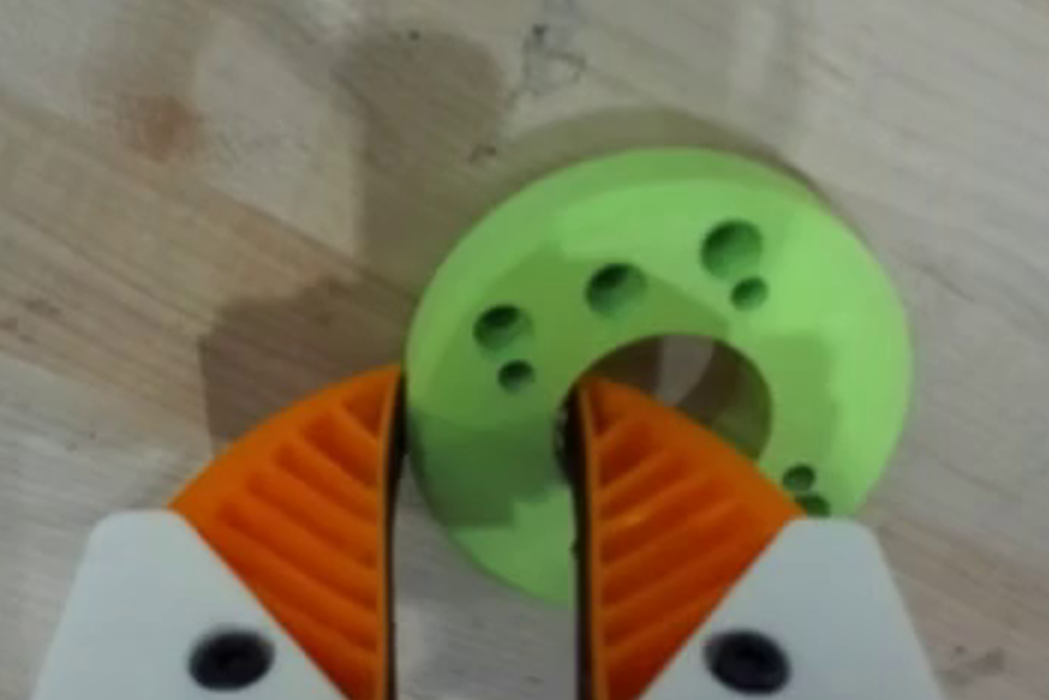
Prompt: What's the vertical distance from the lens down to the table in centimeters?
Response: 17.6 cm

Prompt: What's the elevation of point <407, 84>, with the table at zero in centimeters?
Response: 0.0 cm

